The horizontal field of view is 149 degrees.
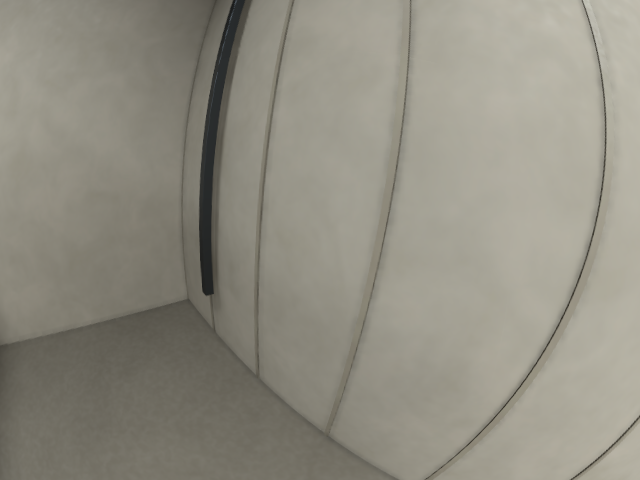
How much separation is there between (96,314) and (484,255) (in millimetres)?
2608

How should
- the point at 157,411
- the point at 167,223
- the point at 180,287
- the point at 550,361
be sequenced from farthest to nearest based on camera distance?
1. the point at 180,287
2. the point at 167,223
3. the point at 157,411
4. the point at 550,361

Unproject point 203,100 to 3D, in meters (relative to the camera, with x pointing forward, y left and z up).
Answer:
(1.444, 0.861, 1.031)

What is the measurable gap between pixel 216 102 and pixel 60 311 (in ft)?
6.859

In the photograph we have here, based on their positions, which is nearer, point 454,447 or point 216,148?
point 454,447

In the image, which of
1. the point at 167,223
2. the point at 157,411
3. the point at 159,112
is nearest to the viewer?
the point at 157,411

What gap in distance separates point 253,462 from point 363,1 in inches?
82.63

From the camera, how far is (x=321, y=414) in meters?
1.064

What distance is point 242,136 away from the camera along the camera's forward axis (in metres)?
1.140

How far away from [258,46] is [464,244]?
133.4 centimetres

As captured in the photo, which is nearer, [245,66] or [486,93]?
[486,93]

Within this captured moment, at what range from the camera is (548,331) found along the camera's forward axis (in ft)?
1.340

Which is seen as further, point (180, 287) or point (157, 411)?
point (180, 287)

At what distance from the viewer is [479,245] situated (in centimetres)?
53.6

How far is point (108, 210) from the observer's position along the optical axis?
1372 millimetres

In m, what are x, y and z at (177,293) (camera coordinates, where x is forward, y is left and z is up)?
(2.048, 1.391, -0.522)

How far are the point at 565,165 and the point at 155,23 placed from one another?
2.571 metres

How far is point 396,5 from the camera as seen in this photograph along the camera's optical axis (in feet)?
1.692

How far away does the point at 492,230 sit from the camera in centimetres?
50.7

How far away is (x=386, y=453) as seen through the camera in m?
0.811

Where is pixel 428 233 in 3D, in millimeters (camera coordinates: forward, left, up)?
(627, -301, 18)

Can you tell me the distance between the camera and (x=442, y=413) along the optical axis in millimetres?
631

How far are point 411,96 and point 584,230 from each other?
59.7cm
